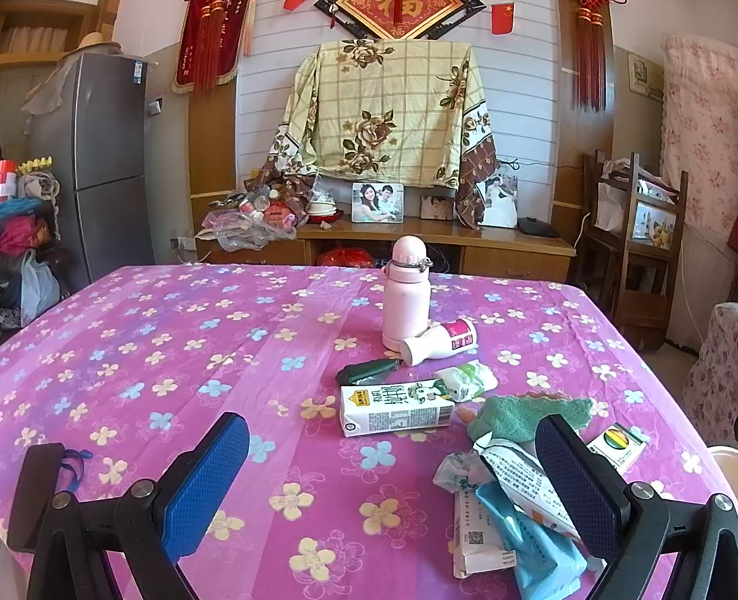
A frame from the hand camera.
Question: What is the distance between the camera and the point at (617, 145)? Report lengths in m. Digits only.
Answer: 1.374

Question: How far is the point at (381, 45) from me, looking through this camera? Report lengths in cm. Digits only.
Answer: 130.6

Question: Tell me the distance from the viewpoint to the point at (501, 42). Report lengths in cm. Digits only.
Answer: 130.8

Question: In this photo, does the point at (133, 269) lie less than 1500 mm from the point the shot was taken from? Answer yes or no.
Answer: Yes

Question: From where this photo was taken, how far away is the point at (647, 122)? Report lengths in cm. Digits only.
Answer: 126.8

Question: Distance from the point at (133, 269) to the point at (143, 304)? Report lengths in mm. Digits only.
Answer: 380

